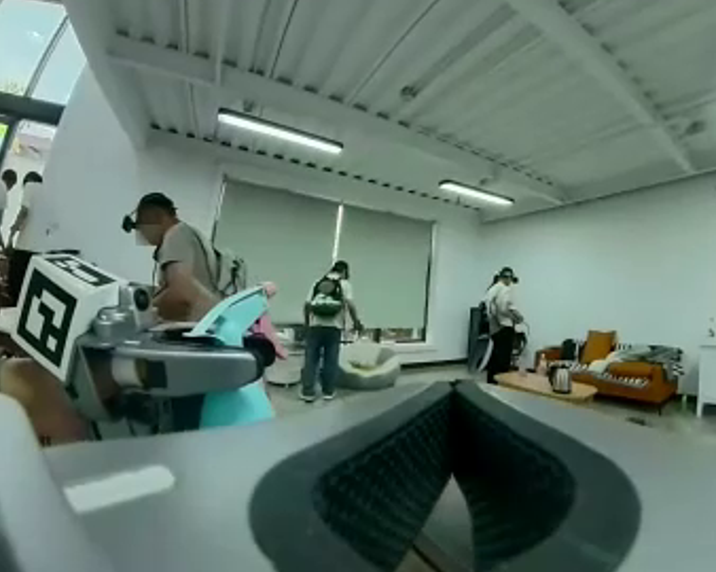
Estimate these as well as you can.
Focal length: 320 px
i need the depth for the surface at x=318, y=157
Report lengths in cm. ~408 cm
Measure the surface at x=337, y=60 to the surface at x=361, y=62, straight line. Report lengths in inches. ~7 in
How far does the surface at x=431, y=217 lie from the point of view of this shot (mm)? ~5192 mm
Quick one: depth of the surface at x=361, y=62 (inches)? ~80 in
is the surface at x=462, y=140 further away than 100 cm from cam Yes
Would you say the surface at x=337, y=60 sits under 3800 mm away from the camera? Yes
